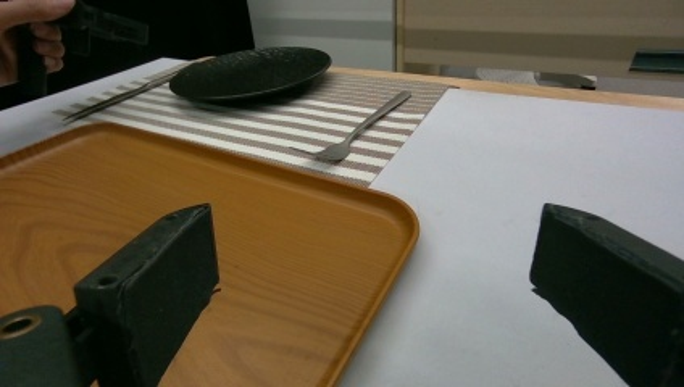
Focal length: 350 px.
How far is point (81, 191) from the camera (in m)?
0.280
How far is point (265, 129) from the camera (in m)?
0.351
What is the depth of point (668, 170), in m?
0.246
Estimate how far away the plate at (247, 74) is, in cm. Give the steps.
True size: about 20.0 cm
Edges: (170, 86), (329, 61)
Size in the image = sqrt((329 - 170)^2 + (86 - 61)^2) = 161 px
Depth = focal length * true size / size in the image = 350 * 20.0 / 161 = 43.5 cm
